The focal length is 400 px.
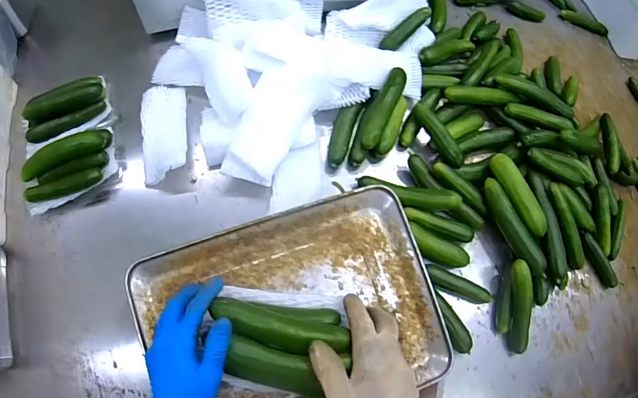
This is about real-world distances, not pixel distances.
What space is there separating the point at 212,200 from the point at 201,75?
0.665 ft

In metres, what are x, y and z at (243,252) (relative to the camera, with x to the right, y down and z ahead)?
(-0.085, 0.060, 0.441)

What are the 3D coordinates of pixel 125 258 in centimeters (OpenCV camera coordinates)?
(-27.9, 8.2, 52.6)

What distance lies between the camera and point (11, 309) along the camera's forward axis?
48.8cm

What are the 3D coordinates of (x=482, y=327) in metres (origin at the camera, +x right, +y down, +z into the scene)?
(0.254, 0.189, 0.551)

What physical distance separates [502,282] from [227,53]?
1.809ft

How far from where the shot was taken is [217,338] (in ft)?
1.070

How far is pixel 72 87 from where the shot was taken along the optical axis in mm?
543

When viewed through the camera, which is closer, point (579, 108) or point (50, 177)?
point (50, 177)

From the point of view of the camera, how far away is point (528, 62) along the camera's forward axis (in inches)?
29.27

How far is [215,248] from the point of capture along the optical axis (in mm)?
437

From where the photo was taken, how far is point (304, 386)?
364 millimetres

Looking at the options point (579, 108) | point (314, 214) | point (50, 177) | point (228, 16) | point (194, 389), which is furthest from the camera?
point (579, 108)

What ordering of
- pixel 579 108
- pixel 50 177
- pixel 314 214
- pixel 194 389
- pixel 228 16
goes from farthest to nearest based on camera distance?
pixel 579 108 → pixel 228 16 → pixel 50 177 → pixel 314 214 → pixel 194 389

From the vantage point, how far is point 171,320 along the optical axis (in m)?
0.353

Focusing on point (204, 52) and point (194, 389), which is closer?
point (194, 389)

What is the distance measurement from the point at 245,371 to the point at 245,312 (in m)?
0.062

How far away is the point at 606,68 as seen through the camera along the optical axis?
0.800 meters

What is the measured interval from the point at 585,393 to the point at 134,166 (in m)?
0.883

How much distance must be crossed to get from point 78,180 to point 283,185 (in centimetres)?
30.5

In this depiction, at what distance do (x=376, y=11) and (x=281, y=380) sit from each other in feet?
1.927

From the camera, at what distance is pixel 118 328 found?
496 millimetres
